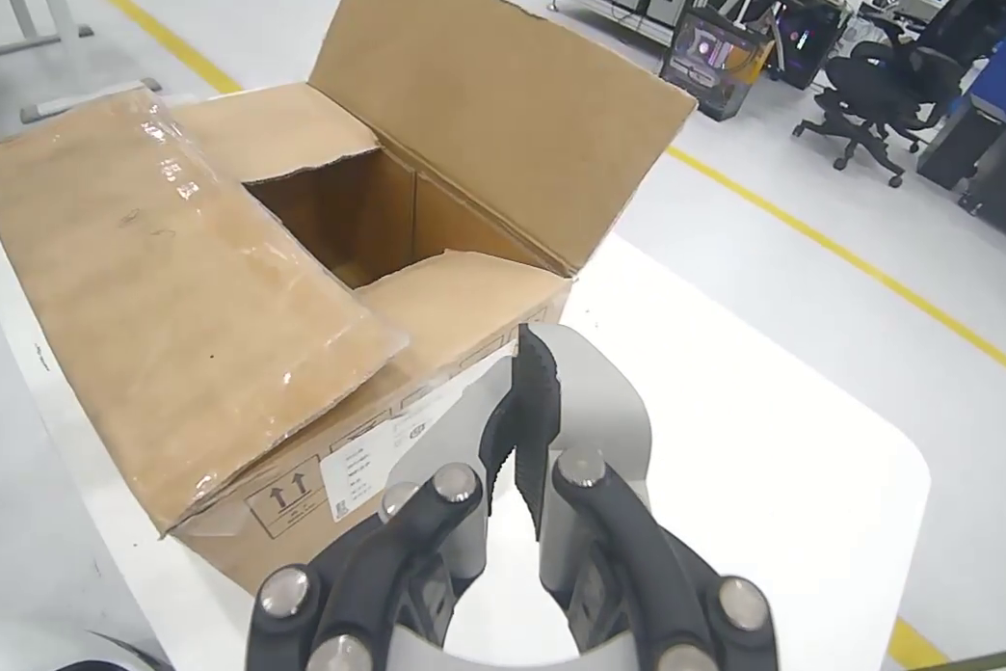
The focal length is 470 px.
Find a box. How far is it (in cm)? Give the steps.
Pixel: (260, 283)
Edge pixels: (76, 393), (648, 75)
Span in the image = sqrt((648 - 76)**2 + (393 - 75)**2) = 654 px
Actual span ~ 32.7 cm
Distance = focal length * actual span / span in the image = 470 * 32.7 / 654 = 23.5 cm
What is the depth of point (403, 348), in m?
0.214
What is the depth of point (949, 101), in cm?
211.6
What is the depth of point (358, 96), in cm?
35.6
